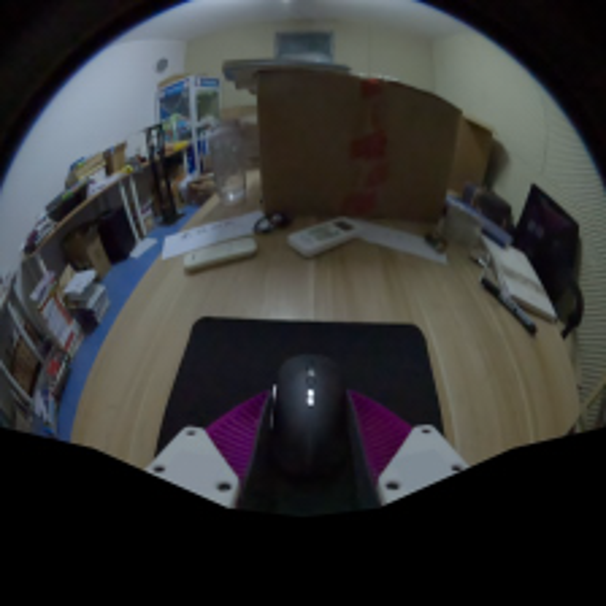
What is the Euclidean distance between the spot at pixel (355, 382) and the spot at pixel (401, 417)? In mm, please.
Best guess: 55mm.
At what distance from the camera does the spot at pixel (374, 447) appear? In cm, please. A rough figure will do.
The spot at pixel (374, 447) sits about 9cm away.
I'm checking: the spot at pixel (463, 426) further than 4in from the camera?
Yes.
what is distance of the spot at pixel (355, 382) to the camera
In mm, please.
Around 204mm.
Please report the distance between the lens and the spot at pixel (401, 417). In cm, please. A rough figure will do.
It's about 18cm away.
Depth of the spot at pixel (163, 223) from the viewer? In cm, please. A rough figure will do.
I'd say 213cm.
